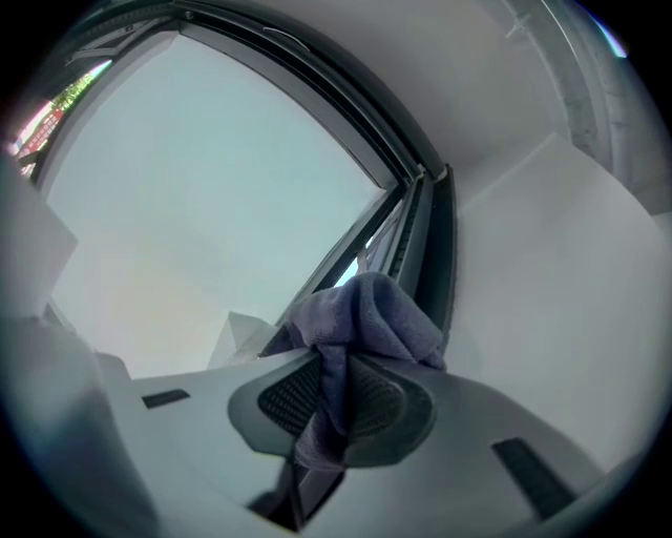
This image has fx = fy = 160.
As far as I can tell, the surface at 444,152 is 26.8 centimeters from the camera.
The distance from the camera to the surface at 385,149 comes out to 22.8 centimeters.
From the camera's viewpoint, the closer of the surface at 217,160 and the surface at 338,356 is the surface at 338,356.
In terms of distance to the camera, between the surface at 382,310 and the surface at 263,181 the larger belongs to the surface at 263,181.
The scene depth at the surface at 250,335 is 22.7 centimeters.
The direct distance between the surface at 250,335 and the surface at 385,149 works out to 38.4 centimeters.
The segment joining the surface at 217,160 and the surface at 444,152 has a length of 45.5 centimeters.
